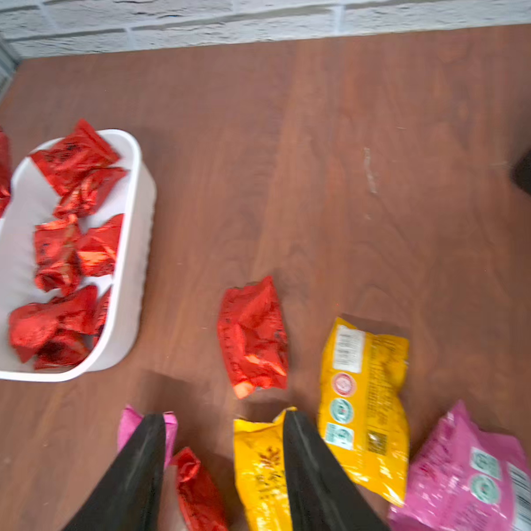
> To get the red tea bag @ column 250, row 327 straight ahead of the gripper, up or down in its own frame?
down
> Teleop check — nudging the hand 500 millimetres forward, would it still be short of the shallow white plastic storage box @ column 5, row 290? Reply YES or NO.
NO
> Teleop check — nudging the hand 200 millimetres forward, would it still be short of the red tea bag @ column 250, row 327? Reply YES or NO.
NO
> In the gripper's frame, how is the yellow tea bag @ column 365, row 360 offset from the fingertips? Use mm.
99 millimetres to the right, 69 millimetres down and 103 millimetres forward
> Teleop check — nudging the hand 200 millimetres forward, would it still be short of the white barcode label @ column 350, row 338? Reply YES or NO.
NO
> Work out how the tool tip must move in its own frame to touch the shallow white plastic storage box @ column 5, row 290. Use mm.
240 millimetres to the left, 79 millimetres down and 208 millimetres forward
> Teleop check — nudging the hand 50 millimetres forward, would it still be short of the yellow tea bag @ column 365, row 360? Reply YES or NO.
YES
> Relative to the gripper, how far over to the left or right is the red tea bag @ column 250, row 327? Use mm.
17 millimetres to the right
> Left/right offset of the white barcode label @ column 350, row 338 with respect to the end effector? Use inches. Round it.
4 inches to the right
